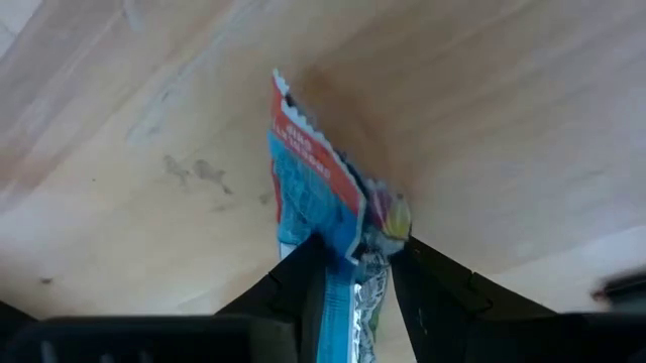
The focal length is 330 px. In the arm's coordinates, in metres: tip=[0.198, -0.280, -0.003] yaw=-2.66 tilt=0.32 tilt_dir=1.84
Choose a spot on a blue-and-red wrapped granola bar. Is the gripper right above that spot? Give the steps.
Blue-and-red wrapped granola bar: pixel (314, 172)
Spot straight below the gripper: (356, 241)
Error right in the picture ≈ -0.013 m
Error up in the picture ≈ 0.031 m
Picture right, in the arm's axes = (cos(yaw), sin(yaw)) = (cos(-2.66), sin(-2.66)) = (-0.886, -0.463)
Picture up, in the arm's axes = (-sin(yaw), cos(yaw)) = (0.463, -0.886)
Move = error right × picture right + error up × picture up = -0.013 × (-0.886, -0.463) + 0.031 × (0.463, -0.886) = (0.026, -0.021) m
New position = tip + move = (0.198, -0.280) + (0.026, -0.021) = (0.224, -0.301) m
Length of the move = √(0.026² + (-0.021)²) = 0.033 m
Lined up (within 0.02 m)? 0.033 ≥ 0.02, so no
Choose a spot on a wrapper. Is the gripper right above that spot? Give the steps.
Wrapper: pixel (347, 231)
Spot straight below the gripper: (356, 241)
Error right in the picture ≈ -0.004 m
Error up in the picture ≈ 0.017 m
Picture right, in the arm's axes = (cos(yaw), sin(yaw)) = (cos(-2.66), sin(-2.66)) = (-0.886, -0.463)
Picture up, in the arm's axes = (-sin(yaw), cos(yaw)) = (0.463, -0.886)
Move = error right × picture right + error up × picture up = -0.004 × (-0.886, -0.463) + 0.017 × (0.463, -0.886) = (0.011, -0.013) m
New position = tip + move = (0.198, -0.280) + (0.011, -0.013) = (0.209, -0.293) m
Length of the move = √(0.011² + (-0.013)²) = 0.017 m
Lined up (within 0.02 m)? 0.017 < 0.02, so yes
